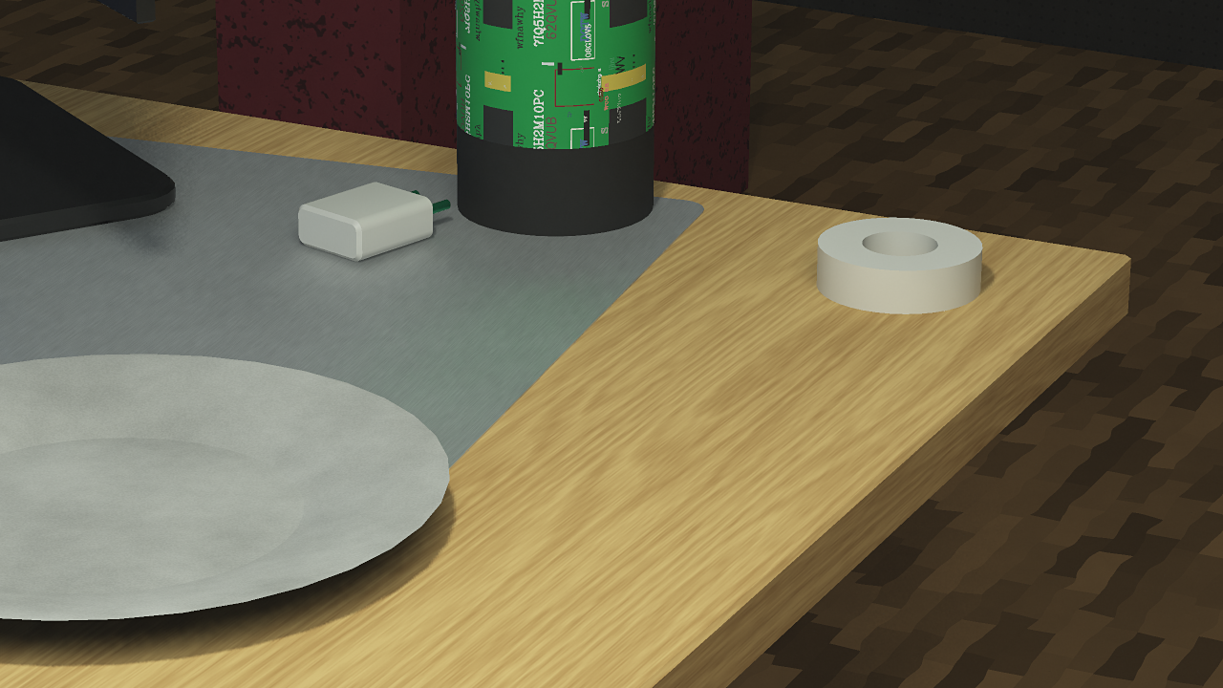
range the point at column 568, row 49 to the plug seen at column 367, row 221 = 0.4 feet.
depth at the plug seen at column 367, row 221 = 5.2 feet.
estimated depth of the point at column 535, row 113 = 5.2 feet.
